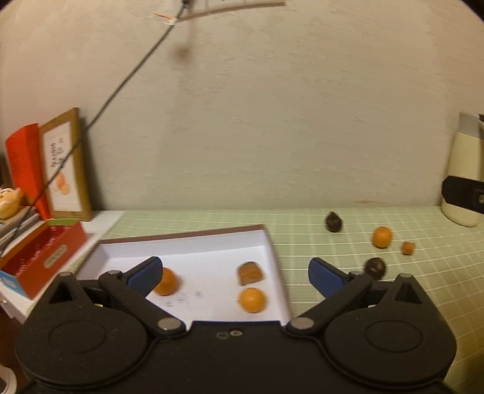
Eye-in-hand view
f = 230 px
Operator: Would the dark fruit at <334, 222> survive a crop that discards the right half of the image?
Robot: no
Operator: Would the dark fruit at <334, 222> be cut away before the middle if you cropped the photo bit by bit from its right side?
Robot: yes
